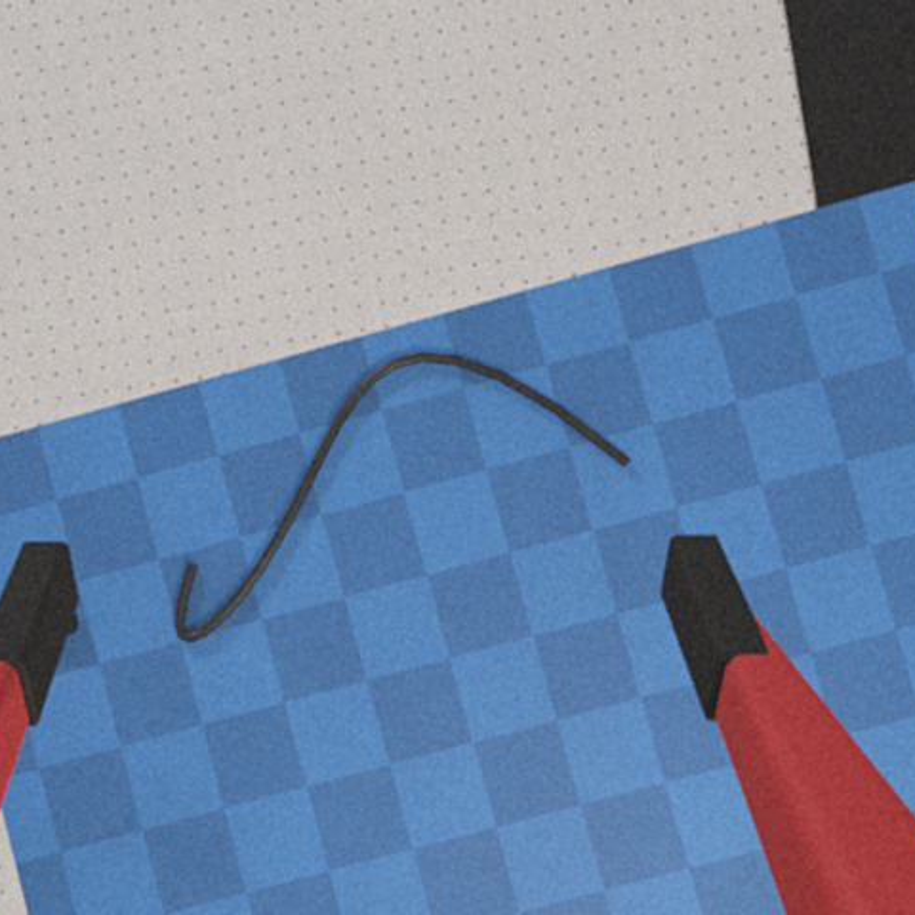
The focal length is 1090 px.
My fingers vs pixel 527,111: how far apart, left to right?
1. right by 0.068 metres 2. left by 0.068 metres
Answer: 1
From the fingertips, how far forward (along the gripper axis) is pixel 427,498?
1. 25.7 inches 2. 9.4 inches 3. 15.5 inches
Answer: 2
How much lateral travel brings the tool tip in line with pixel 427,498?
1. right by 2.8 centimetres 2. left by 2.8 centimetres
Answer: 1
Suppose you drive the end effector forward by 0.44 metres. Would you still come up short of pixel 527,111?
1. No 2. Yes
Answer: 1
